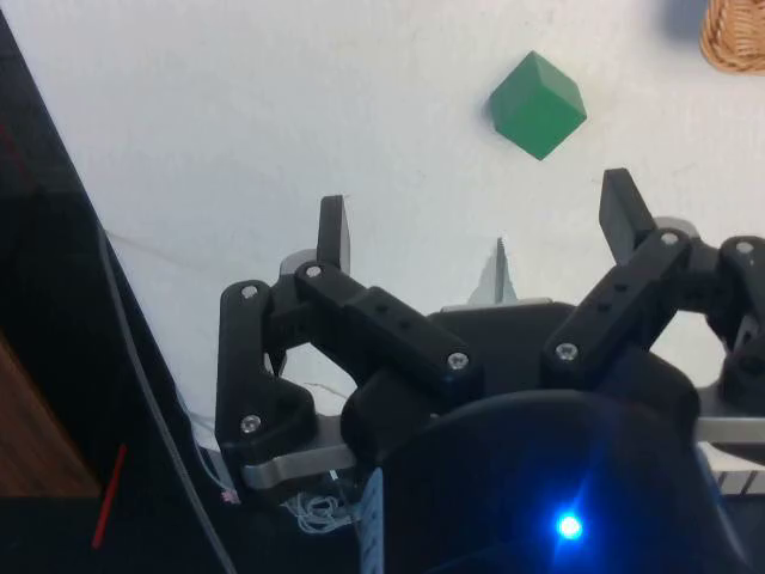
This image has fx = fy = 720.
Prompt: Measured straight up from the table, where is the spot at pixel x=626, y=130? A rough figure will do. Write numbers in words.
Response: Zero millimetres.

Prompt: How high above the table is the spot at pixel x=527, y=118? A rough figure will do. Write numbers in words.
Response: Fifty millimetres.

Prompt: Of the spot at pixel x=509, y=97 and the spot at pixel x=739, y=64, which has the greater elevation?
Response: The spot at pixel x=739, y=64.

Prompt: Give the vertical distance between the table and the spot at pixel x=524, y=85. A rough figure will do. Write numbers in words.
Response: Twenty-eight millimetres.

